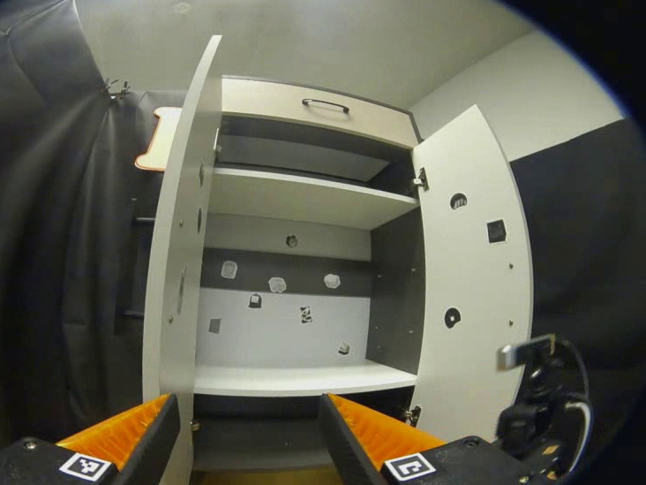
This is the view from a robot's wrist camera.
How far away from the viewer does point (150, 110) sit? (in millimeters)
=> 785
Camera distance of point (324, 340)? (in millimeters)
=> 757
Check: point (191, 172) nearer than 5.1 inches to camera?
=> No.
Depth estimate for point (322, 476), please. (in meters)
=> 0.453
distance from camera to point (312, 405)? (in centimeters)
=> 66.3
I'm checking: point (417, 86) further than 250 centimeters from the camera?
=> No.
